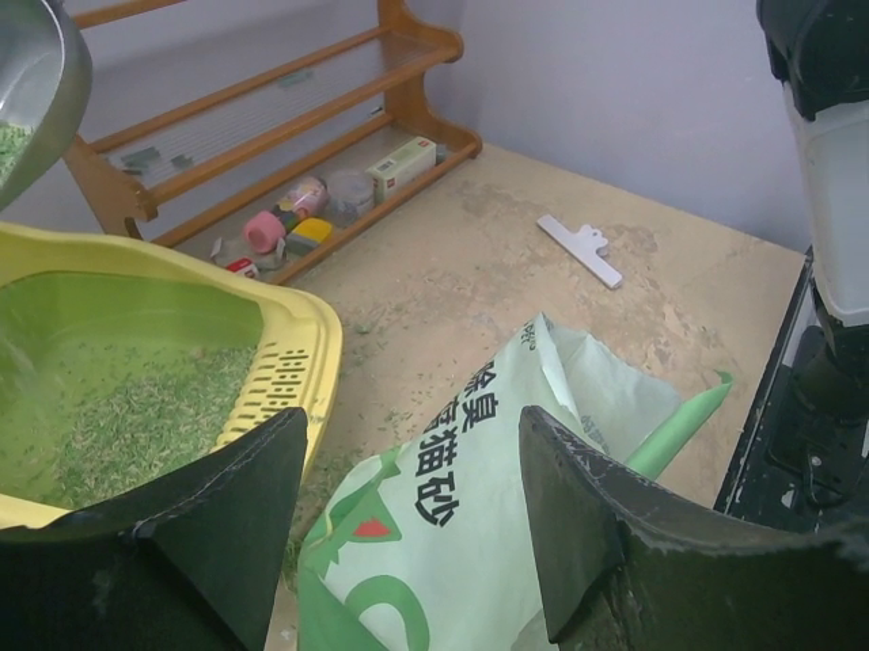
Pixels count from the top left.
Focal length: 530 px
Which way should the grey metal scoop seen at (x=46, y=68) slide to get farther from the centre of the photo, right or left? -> left
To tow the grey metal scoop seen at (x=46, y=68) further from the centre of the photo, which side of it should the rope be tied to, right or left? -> left
